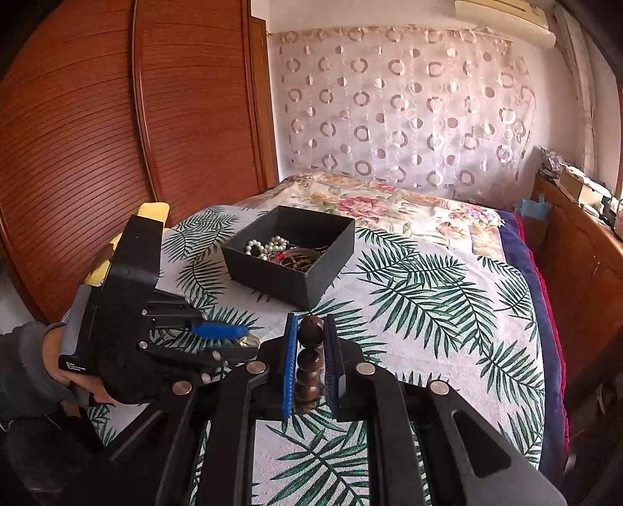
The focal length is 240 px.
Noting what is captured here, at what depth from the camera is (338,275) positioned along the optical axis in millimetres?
310

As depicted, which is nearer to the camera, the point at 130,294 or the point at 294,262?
the point at 130,294

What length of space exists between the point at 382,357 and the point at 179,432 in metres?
0.20

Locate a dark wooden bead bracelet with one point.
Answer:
(310, 358)

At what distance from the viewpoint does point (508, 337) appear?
19.3cm

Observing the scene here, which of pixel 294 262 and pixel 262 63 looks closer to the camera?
pixel 294 262

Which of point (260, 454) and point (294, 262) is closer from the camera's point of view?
point (260, 454)

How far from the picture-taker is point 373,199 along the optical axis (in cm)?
124.7

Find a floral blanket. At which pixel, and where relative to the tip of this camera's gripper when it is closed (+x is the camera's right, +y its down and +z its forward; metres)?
(370, 202), offset (0.314, -0.349, 1.077)

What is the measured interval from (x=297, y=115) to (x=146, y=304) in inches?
92.95

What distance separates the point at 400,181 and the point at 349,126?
0.67 m

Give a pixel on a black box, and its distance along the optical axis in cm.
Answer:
(296,273), 23.4 cm

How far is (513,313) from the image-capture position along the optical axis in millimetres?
217

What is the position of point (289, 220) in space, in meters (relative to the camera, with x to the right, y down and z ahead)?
(-0.033, -0.065, 0.363)

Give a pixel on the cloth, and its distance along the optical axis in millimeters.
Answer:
[428,296], 264 millimeters

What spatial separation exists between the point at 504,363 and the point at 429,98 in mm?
2005

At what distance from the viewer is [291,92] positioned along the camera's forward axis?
73.26 inches

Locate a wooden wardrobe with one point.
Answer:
(117,136)

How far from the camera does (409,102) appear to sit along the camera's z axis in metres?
1.50

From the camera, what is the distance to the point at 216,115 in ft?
3.21

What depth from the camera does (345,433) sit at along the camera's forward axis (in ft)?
0.50

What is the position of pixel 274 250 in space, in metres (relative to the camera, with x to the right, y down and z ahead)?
(-0.048, -0.016, 0.319)
